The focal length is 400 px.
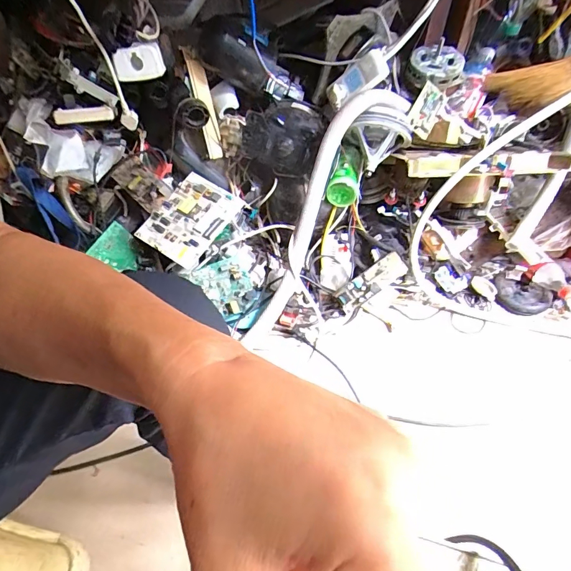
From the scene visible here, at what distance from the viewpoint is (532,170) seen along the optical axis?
2.906 ft

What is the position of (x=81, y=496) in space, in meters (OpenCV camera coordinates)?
(-0.358, 0.370, 0.709)

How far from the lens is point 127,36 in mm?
718

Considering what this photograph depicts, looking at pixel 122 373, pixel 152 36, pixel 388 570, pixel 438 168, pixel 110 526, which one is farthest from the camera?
pixel 438 168

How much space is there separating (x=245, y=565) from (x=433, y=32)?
1.065 meters

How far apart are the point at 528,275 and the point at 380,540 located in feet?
3.413

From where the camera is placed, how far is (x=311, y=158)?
89.5cm

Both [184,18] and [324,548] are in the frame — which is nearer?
[324,548]

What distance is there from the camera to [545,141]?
94.7 cm

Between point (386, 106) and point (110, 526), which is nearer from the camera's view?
point (110, 526)

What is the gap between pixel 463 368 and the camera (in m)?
0.889

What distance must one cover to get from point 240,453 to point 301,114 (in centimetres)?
86.2

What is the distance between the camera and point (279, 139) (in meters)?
0.891

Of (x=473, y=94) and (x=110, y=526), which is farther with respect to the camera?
(x=473, y=94)

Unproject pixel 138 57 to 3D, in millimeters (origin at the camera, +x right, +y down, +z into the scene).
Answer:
(-274, -425, 751)

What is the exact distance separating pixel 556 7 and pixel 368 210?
55.4cm

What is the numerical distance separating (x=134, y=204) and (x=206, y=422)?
892 mm

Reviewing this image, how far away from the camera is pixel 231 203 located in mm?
879

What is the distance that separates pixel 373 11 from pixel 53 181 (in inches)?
28.96

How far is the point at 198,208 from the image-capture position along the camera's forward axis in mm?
864

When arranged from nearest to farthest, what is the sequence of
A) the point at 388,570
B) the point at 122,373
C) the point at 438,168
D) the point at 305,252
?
the point at 388,570
the point at 122,373
the point at 438,168
the point at 305,252

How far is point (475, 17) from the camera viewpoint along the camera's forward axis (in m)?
0.831

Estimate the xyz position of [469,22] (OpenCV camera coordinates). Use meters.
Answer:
(0.389, -0.557, 0.852)
